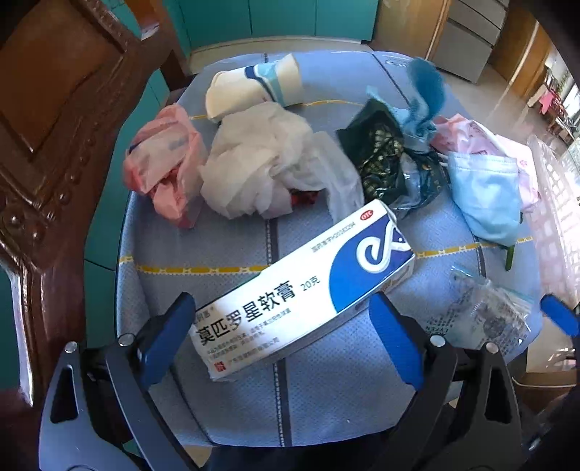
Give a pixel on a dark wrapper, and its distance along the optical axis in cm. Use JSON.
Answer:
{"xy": [381, 156], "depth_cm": 11.1}

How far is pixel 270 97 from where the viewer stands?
0.470 ft

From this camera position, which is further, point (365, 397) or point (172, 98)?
point (172, 98)

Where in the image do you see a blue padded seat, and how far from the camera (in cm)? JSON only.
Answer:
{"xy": [326, 399], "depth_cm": 9.7}

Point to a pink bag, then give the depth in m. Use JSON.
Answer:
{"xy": [163, 170], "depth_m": 0.094}

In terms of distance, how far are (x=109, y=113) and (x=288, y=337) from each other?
0.162 meters

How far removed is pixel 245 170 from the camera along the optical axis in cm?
9.1

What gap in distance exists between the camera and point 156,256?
0.129m

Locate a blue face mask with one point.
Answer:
(486, 196)

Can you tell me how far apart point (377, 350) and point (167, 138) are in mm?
160

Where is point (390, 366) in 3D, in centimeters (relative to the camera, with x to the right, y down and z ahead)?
(6.4, 7.7, 10.0)

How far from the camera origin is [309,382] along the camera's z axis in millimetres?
102

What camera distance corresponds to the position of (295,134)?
92 millimetres

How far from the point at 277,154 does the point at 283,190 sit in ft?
0.052

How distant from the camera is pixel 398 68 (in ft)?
0.676

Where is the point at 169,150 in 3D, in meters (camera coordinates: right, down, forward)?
(-0.055, -0.041, 0.095)

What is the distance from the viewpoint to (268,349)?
87mm

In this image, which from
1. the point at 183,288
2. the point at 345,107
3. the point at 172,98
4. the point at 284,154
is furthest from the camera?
the point at 172,98

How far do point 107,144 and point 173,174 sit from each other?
5.6 cm

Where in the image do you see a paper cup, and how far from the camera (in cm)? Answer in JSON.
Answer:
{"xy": [254, 85], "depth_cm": 13.9}

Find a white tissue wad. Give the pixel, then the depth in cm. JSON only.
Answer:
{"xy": [261, 163], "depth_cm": 9.0}

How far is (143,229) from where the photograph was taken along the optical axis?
0.431 feet

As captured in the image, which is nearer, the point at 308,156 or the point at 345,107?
the point at 308,156
